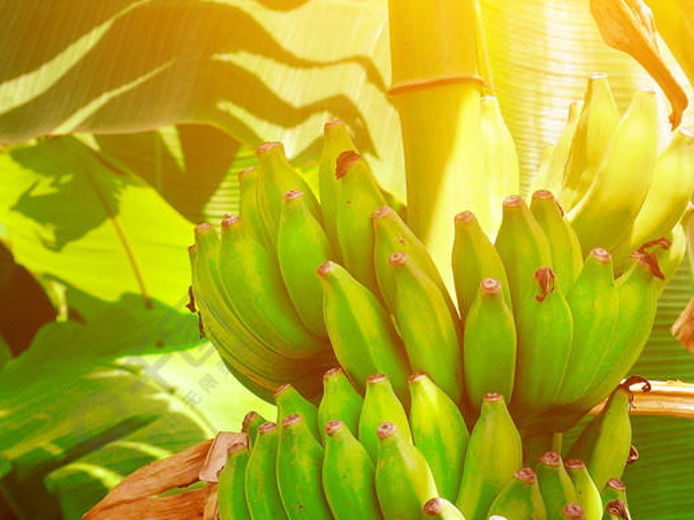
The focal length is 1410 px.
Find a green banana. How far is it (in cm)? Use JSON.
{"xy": [620, 175], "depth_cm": 103.0}
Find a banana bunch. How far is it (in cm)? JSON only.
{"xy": [492, 286], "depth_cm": 94.6}
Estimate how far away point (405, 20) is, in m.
1.033
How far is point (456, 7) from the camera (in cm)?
102.2
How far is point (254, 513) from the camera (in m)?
1.016
